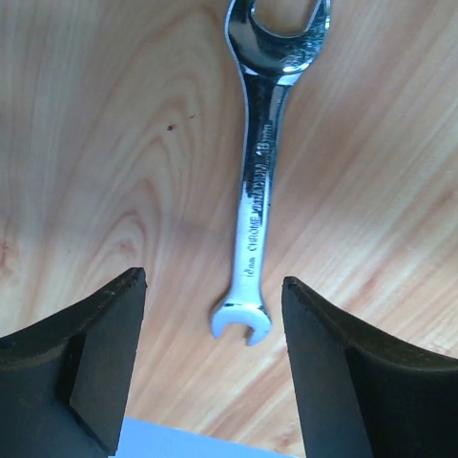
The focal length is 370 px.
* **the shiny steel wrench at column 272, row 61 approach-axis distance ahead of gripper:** 4.8 centimeters
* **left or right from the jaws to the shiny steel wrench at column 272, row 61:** right
